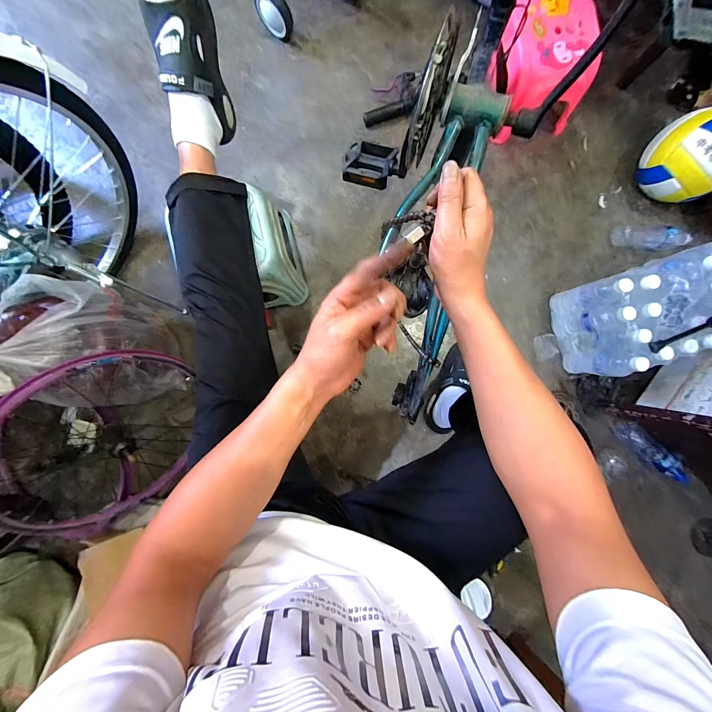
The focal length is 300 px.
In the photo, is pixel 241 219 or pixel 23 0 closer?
pixel 241 219

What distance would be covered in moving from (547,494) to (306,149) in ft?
3.276

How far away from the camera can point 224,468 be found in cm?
30.4

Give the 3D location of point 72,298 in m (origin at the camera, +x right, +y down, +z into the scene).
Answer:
(-0.518, -0.106, 0.554)

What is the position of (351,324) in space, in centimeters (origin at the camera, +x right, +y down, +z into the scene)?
(-0.4, -2.9, 27.8)

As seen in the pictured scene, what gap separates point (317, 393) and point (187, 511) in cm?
16.7

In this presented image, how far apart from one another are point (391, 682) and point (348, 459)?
2.184ft

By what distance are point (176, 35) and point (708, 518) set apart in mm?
1745

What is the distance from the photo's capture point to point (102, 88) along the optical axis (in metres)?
0.895

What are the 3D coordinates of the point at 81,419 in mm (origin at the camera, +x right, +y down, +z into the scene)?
(-750, 174, 827)

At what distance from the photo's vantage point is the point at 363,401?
872 millimetres

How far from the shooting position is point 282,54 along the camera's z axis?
88.2 cm

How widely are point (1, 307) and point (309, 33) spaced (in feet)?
3.491

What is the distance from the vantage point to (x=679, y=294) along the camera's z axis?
688 millimetres

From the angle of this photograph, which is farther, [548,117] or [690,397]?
[548,117]

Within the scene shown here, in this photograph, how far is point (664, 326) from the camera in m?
0.699

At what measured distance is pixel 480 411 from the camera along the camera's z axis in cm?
34.4

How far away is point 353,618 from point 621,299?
83.4 cm

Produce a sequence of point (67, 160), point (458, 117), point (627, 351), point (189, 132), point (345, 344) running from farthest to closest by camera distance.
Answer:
point (67, 160) → point (627, 351) → point (189, 132) → point (458, 117) → point (345, 344)

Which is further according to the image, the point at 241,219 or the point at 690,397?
the point at 690,397

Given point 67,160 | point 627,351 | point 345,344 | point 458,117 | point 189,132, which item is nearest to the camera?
point 345,344

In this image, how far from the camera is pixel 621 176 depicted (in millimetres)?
880

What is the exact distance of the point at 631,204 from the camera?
0.887 m
